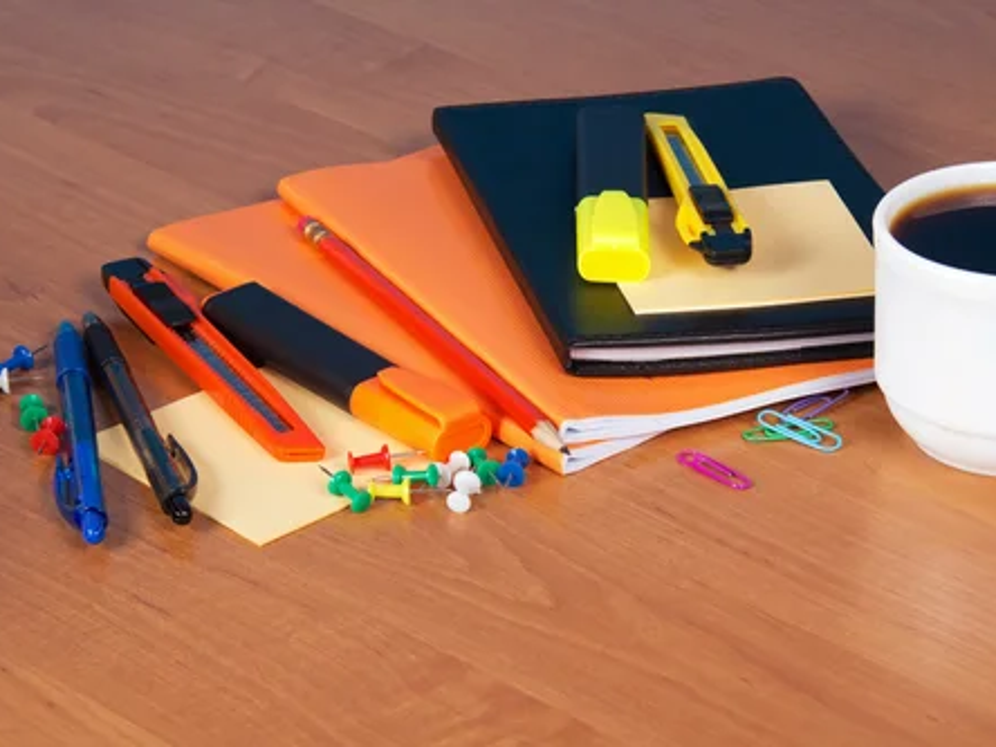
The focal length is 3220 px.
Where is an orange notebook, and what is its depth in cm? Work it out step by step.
Position in the image: (465, 303)
Edge pixels: (162, 229), (855, 384)
Size in the image = √((855 - 162)² + (384 - 229)²) = 710 px
True size ≈ 23.7 cm
Depth = focal length × true size / size in the image = 3220 × 23.7 / 710 = 107.5 cm
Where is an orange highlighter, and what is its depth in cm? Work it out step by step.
Position in the image: (348, 373)
Edge pixels: (207, 299), (485, 445)
Size in the image = √((485 - 207)² + (445 - 299)²) = 314 px
True size ≈ 9.9 cm
Depth = focal length × true size / size in the image = 3220 × 9.9 / 314 = 101.5 cm
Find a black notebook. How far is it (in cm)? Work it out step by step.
Position in the image: (600, 312)
Edge pixels: (460, 178), (873, 299)
Size in the image = √((873 - 460)² + (299 - 178)²) = 430 px
True size ≈ 14.6 cm
Depth = focal length × true size / size in the image = 3220 × 14.6 / 430 = 109.3 cm
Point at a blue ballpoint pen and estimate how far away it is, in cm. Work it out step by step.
Position in the image: (81, 440)
Edge pixels: (68, 321), (86, 541)
Size in the image = √((86 - 68)² + (541 - 321)²) = 221 px
True size ≈ 6.7 cm
Depth = focal length × true size / size in the image = 3220 × 6.7 / 221 = 97.6 cm
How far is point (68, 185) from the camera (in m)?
1.175
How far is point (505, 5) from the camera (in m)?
1.346
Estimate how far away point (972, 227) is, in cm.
96.6
